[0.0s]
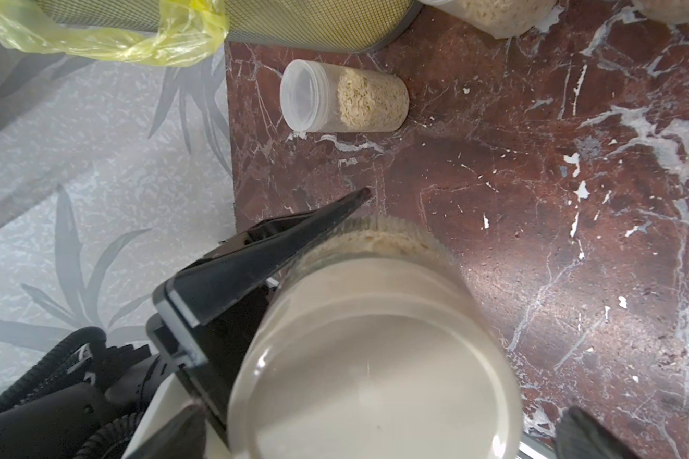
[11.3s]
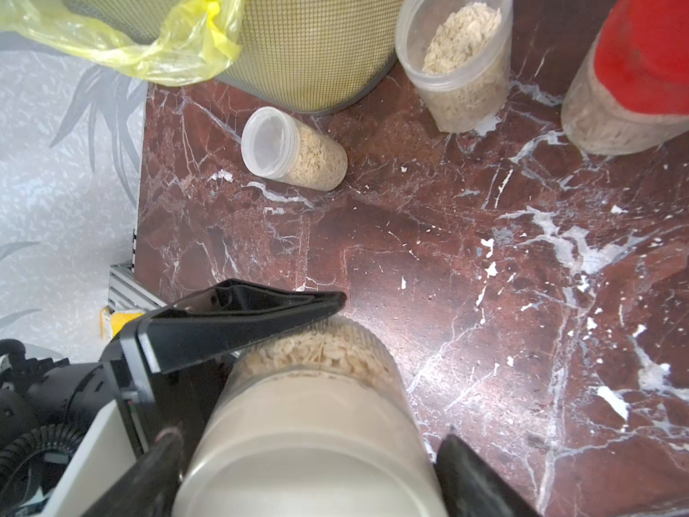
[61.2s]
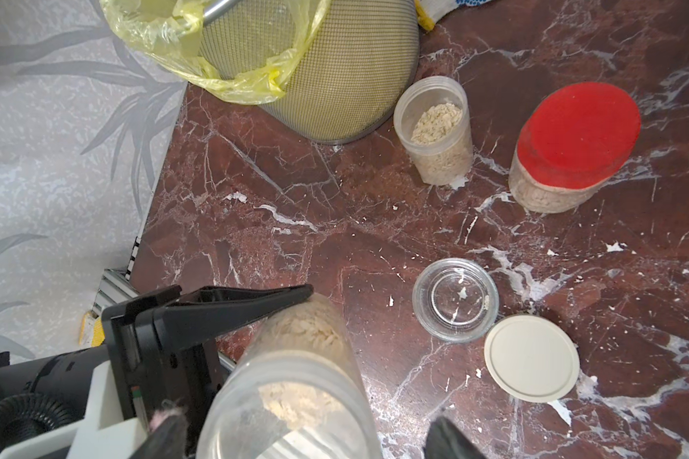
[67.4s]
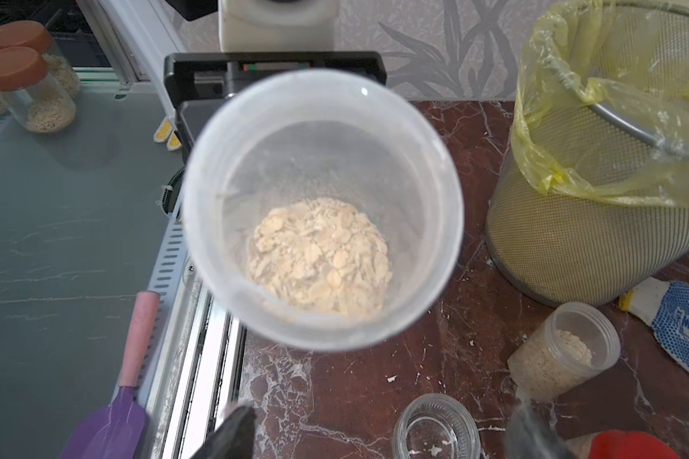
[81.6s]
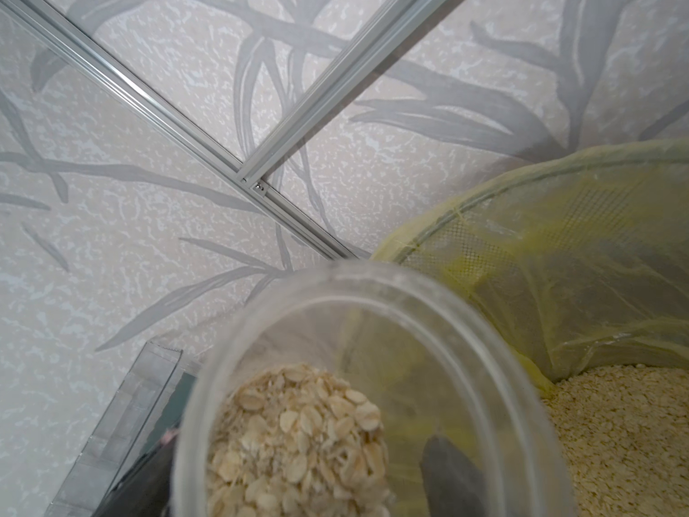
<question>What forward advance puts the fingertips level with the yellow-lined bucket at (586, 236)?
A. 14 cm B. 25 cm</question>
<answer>A</answer>
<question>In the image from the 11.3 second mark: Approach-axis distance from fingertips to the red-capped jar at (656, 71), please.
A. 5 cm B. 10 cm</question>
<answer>B</answer>
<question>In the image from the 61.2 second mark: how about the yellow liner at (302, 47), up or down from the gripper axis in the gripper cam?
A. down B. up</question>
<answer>B</answer>
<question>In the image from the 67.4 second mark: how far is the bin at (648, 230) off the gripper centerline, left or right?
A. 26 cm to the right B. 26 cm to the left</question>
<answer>A</answer>
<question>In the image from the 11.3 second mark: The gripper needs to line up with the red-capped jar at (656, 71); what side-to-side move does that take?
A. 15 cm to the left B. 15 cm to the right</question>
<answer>B</answer>
